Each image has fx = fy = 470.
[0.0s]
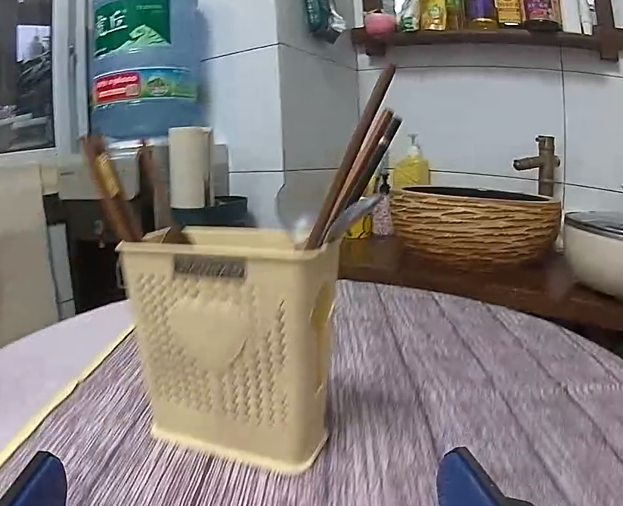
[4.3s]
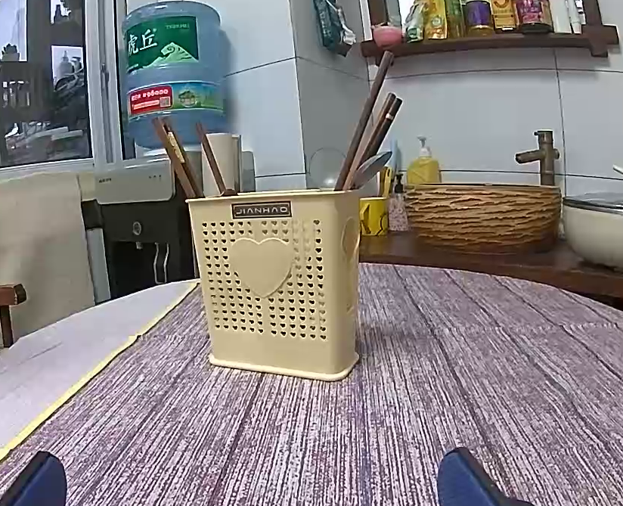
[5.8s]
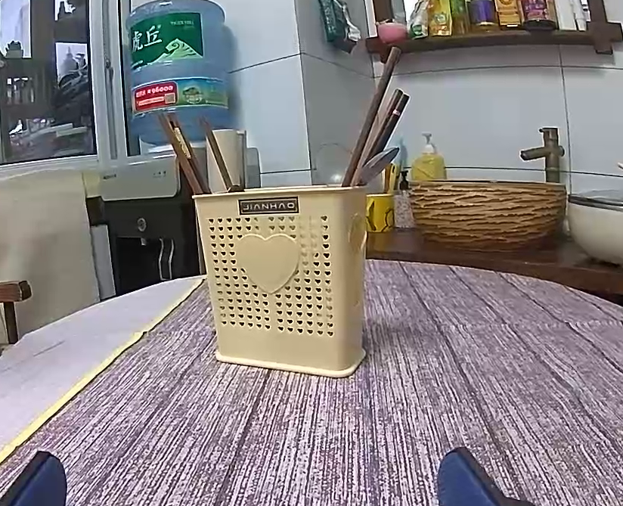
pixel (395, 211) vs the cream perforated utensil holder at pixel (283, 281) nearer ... cream perforated utensil holder at pixel (283, 281)
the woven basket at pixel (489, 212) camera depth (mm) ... 894
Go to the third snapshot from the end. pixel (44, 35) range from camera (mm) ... 1030
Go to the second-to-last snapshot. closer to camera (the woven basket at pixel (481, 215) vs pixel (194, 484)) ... pixel (194, 484)
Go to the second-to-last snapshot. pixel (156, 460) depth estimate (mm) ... 262
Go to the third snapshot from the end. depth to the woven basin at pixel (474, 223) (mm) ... 815
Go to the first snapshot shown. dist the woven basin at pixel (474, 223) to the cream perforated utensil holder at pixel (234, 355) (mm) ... 644
